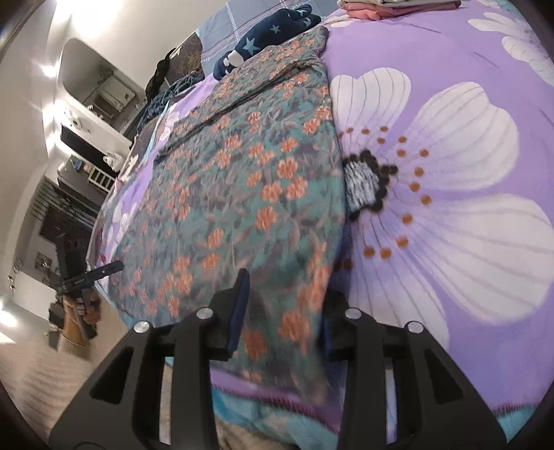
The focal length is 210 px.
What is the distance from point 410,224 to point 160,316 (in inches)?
8.61

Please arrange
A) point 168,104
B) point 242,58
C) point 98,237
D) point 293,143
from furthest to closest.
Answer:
point 168,104
point 98,237
point 242,58
point 293,143

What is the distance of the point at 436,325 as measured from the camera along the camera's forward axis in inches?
2.59

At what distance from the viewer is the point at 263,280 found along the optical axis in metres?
0.13

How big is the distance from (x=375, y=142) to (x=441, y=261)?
8.6cm

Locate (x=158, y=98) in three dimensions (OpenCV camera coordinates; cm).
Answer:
(-82.9, -84.5, 113.7)

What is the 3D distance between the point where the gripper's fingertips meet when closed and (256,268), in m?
0.02

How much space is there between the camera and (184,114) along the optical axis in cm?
79.3

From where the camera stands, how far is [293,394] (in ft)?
0.28

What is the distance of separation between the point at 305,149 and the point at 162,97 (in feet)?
4.85

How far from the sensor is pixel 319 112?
0.17 meters

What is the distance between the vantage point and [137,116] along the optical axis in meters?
2.67

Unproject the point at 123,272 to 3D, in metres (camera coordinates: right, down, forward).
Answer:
(-0.266, 0.092, 0.287)

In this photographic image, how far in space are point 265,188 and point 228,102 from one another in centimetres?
26.4

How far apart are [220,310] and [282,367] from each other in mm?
55

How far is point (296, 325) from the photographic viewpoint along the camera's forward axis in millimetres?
103

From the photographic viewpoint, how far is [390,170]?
11.1 centimetres

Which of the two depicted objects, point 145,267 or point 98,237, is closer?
point 145,267

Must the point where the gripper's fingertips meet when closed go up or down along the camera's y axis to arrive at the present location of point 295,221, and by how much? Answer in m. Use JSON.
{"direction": "up", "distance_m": 0.035}

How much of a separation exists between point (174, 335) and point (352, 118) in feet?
0.56

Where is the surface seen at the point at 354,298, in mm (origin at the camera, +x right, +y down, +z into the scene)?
(38, 39, 96)

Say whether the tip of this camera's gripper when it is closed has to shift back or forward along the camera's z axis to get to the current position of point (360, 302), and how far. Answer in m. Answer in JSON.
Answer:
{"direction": "back", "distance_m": 0.036}

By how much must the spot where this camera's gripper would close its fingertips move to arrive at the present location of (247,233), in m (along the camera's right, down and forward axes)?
(-0.023, -0.027, 0.024)

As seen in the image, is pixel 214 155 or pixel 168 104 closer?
pixel 214 155

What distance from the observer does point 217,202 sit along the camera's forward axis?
7.71 inches

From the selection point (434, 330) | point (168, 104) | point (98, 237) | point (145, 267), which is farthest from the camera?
point (168, 104)

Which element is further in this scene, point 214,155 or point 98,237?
point 98,237
